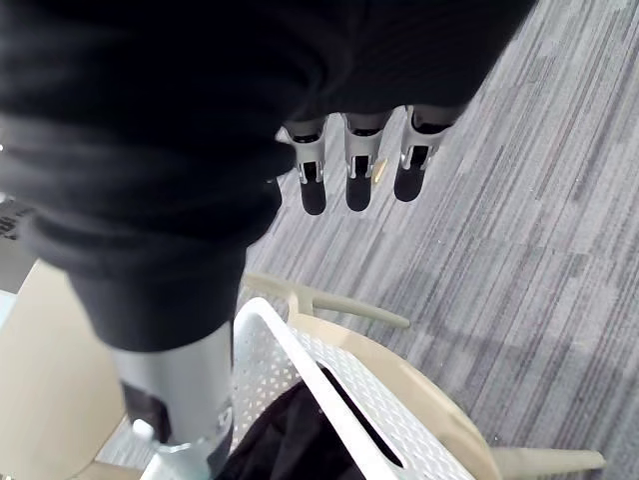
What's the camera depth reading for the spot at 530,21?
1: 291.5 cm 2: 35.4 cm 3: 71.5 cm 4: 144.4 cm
3: 71.5 cm
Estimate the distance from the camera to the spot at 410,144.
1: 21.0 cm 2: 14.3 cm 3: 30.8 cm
2: 14.3 cm
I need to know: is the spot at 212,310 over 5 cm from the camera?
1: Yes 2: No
1: Yes
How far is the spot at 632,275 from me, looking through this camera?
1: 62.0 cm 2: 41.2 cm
2: 41.2 cm
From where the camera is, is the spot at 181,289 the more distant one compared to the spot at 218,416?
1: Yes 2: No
2: No
